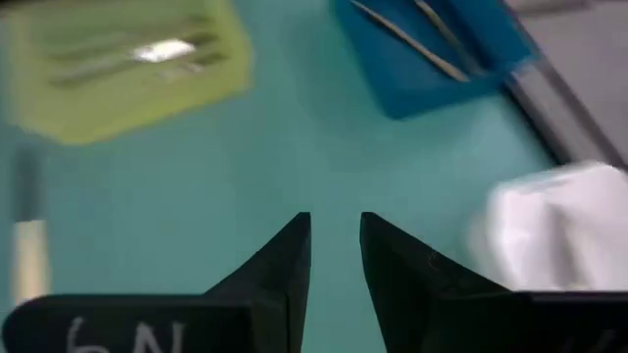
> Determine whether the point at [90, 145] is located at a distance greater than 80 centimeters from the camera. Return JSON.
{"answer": false}
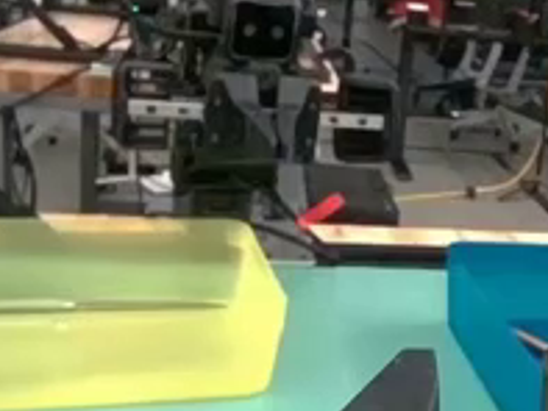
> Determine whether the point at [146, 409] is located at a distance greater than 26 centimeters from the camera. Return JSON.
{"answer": true}
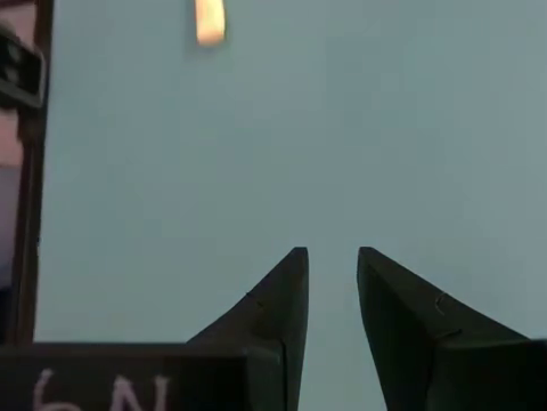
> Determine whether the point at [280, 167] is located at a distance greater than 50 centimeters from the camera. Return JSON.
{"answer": false}
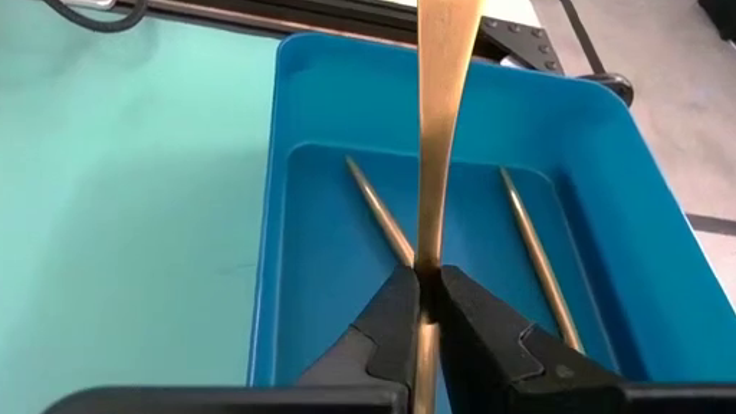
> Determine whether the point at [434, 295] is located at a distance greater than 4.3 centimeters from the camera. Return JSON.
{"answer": true}
